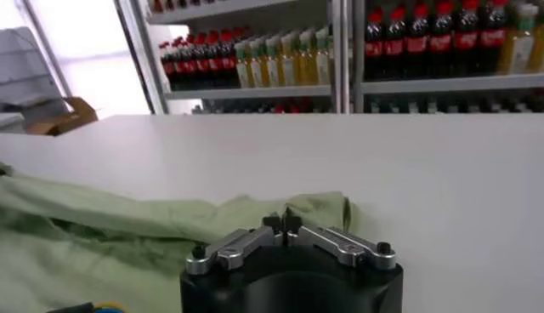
Estimate how far from the lens the spot at [39, 49] is. Roughly is fine.
By my estimate, the spot at [39, 49] is 2.6 meters from the camera.

I need to know if the spot at [174, 298] is closer than 0.5 meters to the camera.
yep

Check whether the spot at [239, 59] lies at a greater depth than the spot at [396, 192].
yep

Need the camera-distance difference: the spot at [61, 126] minus the spot at [35, 204]. Roughly is fine.
The distance from the camera to the spot at [61, 126] minus the distance to the spot at [35, 204] comes out to 2.0 meters.

Checking: how far is the spot at [91, 91] from my camera right now? Roughly is fine.
The camera is separated from the spot at [91, 91] by 2.6 meters.

